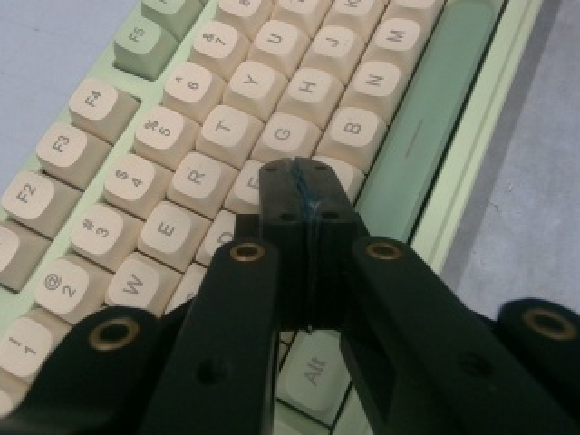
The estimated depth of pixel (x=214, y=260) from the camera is 7.4 cm.
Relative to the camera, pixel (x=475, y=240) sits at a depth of 13.4 cm.
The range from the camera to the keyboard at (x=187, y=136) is 12.7 cm.
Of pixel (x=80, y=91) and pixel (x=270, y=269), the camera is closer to pixel (x=270, y=269).
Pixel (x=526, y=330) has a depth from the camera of 6.2 cm.
